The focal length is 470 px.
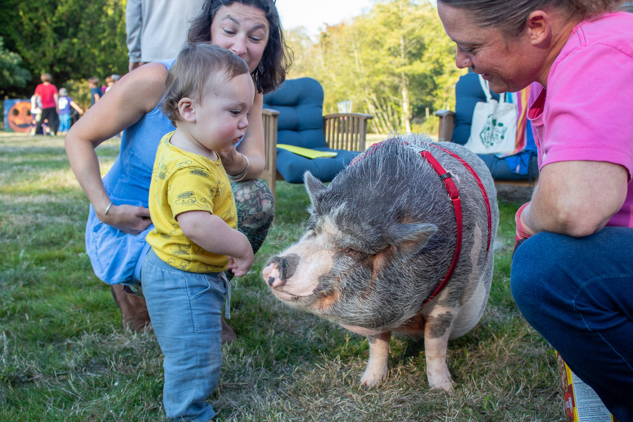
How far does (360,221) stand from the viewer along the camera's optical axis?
1.58m

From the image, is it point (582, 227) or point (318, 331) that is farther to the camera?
point (318, 331)

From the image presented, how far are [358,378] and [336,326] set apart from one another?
1.58ft

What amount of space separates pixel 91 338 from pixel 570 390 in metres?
2.27

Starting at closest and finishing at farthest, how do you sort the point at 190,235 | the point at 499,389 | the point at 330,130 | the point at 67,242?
1. the point at 190,235
2. the point at 499,389
3. the point at 67,242
4. the point at 330,130

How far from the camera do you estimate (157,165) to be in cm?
173

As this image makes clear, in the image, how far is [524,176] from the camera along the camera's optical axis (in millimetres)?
5324

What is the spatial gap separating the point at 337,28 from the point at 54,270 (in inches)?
1375

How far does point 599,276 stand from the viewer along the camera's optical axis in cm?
127

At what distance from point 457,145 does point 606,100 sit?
1237 mm

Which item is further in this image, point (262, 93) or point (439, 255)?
point (262, 93)

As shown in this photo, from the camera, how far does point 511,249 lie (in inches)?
164

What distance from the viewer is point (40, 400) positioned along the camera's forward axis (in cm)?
198

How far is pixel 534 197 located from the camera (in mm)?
1343

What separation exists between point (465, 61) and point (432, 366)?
50.8 inches

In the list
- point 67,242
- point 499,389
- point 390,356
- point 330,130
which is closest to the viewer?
point 499,389

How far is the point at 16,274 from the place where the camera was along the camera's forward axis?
10.9 feet

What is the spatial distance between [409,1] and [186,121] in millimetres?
26243

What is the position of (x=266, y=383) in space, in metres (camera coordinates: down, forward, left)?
(0.79, 2.16, 0.23)

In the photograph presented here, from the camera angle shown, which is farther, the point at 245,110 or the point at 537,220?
the point at 245,110

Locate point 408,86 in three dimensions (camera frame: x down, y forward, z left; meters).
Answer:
(-6.40, 24.31, -4.72)

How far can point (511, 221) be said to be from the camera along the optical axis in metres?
5.13

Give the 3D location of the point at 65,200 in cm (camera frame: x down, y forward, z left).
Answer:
(-12, 571, 304)
